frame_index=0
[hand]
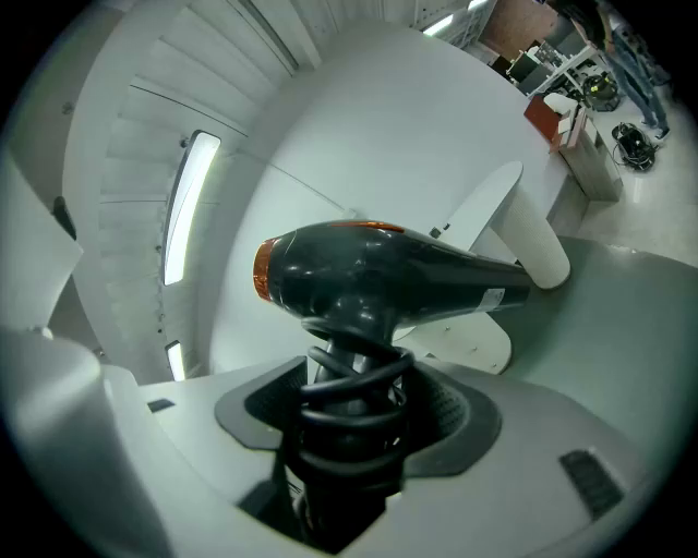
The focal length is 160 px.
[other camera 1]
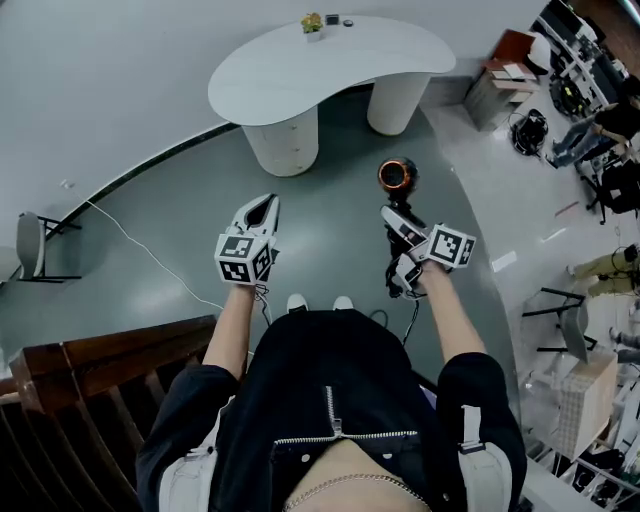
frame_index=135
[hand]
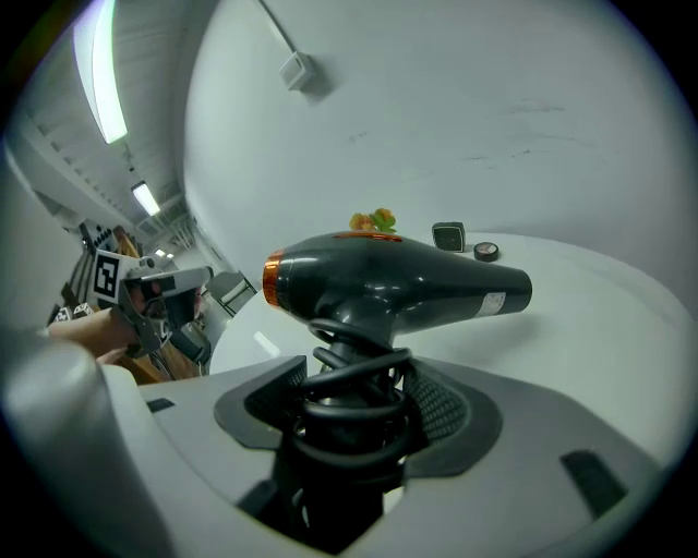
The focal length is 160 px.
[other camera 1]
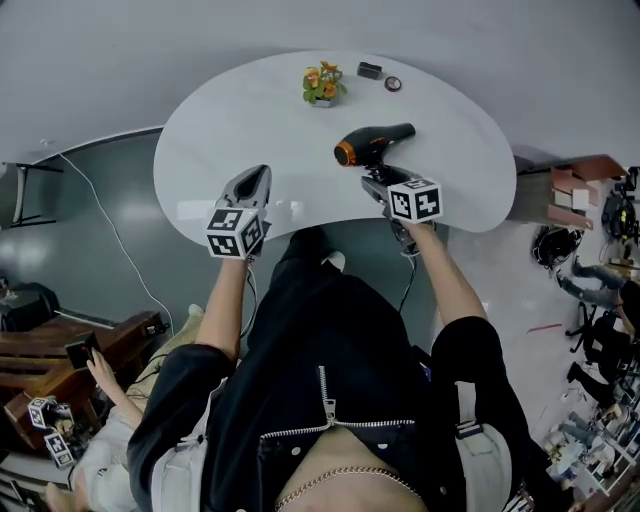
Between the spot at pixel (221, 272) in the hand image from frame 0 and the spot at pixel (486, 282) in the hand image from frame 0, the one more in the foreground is the spot at pixel (486, 282) in the hand image from frame 0.
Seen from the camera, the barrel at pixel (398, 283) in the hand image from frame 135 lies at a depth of 100 millimetres.
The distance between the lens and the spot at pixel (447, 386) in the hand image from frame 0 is 62 millimetres.
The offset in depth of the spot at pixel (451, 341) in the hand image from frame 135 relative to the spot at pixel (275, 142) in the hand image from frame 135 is -291 millimetres.
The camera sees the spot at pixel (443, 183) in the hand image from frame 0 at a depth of 918 millimetres.
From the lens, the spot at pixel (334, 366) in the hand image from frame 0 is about 92 millimetres away.
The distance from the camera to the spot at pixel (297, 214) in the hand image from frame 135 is 670 millimetres.
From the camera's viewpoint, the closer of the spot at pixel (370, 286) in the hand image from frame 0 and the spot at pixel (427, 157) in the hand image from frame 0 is the spot at pixel (370, 286) in the hand image from frame 0.
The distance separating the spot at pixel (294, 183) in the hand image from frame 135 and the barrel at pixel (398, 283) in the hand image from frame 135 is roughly 634 millimetres.
